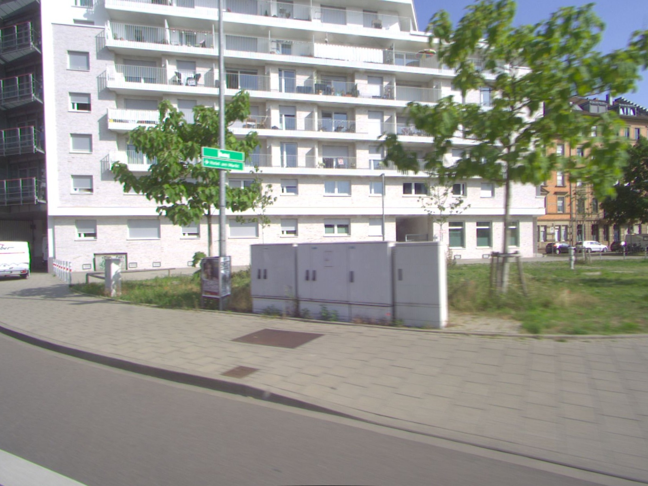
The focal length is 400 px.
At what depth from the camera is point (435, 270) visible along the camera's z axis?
21.0 ft

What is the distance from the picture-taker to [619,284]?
12416 millimetres

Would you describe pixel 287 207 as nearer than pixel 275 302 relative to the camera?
No

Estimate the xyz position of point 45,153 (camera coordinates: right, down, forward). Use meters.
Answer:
(-19.73, -6.10, 28.45)

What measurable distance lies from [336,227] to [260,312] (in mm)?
24694

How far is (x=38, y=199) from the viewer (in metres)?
28.8

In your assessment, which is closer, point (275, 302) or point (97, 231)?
point (275, 302)

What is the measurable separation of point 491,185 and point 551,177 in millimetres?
1262

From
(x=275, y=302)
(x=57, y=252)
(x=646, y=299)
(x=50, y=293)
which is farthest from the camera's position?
(x=57, y=252)

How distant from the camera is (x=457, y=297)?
863cm

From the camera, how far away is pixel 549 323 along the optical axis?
6314mm

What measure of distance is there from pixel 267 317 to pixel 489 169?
4.92 m

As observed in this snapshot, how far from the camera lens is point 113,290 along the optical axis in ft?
39.9

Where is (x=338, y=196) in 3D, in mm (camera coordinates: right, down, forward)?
(1176, -3621, 32092)

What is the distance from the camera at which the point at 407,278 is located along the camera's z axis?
6643mm

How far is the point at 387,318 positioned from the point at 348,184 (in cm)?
2654

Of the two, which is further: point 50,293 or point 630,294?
point 50,293

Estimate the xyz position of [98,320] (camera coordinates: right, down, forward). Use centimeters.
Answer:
(-469, 155, 828)

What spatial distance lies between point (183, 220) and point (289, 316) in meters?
5.02

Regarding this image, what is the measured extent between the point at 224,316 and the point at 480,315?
5004mm

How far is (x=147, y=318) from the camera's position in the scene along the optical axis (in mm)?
8130

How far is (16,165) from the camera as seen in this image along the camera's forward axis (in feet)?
99.3

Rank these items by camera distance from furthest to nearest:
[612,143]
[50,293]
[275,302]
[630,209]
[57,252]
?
[630,209]
[57,252]
[50,293]
[275,302]
[612,143]
